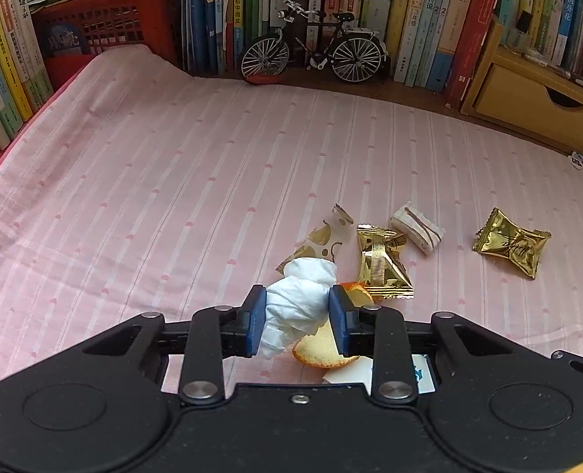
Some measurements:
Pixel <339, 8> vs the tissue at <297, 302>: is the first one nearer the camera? no
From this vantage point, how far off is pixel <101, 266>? 23.2 centimeters
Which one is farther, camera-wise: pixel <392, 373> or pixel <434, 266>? pixel <434, 266>
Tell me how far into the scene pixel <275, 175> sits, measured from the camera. 28.4 centimeters
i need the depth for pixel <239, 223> 25.7 centimeters
